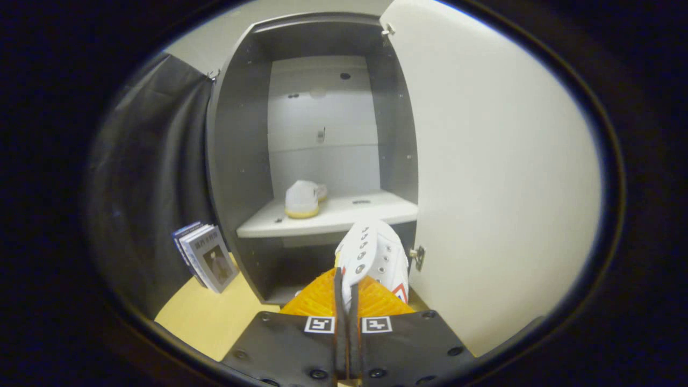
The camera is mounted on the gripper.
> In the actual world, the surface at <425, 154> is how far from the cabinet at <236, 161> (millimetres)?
That's roughly 333mm.
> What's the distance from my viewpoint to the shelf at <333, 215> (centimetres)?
31.9cm.
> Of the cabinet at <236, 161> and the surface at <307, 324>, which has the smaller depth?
The surface at <307, 324>.
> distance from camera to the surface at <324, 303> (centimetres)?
Maybe 9.0cm.
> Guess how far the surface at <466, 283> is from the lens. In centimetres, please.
Roughly 18.5cm.
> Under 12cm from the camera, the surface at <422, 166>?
nope
